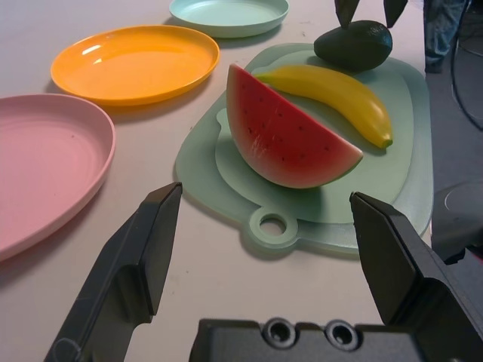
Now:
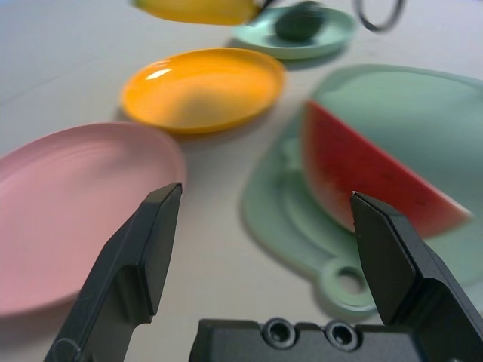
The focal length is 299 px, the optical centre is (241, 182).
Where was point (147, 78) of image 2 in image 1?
[82, 53]
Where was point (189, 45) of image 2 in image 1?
[126, 22]
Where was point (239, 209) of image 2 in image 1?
[174, 172]
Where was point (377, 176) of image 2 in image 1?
[292, 130]
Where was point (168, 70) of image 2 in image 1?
[103, 46]
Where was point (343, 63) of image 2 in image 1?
[275, 42]
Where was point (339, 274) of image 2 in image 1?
[264, 220]
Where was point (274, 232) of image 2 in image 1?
[206, 190]
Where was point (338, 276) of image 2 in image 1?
[262, 222]
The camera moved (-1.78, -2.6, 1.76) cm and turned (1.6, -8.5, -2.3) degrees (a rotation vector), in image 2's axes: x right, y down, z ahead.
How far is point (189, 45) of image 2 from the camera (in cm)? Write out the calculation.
Same point in image 1: (126, 22)
Lens distortion: small
With the camera's turn undone = (126, 22) rotated by (-1.6, 8.5, 2.3) degrees = (182, 36)
Shift in y = 36 − 45 = -9 px, too small to triangulate
Estimated depth ≈ 51.3 cm
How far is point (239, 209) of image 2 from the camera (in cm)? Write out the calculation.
Same point in image 1: (174, 172)
Lens distortion: small
With the camera's turn undone = (174, 172) rotated by (-1.6, 8.5, 2.3) degrees = (220, 179)
Shift in y = 179 − 209 = -30 px
Pixels from centre = 179 − 182 = -3 px
Depth = (focal length × move down − pixels from centre × move ahead) / shift = (299 × (-2.6) − (-3) × 1.76) / (-30) = (-777.4 − (-5.28)) / (-30) = -772.12 / (-30) = 25.7 cm
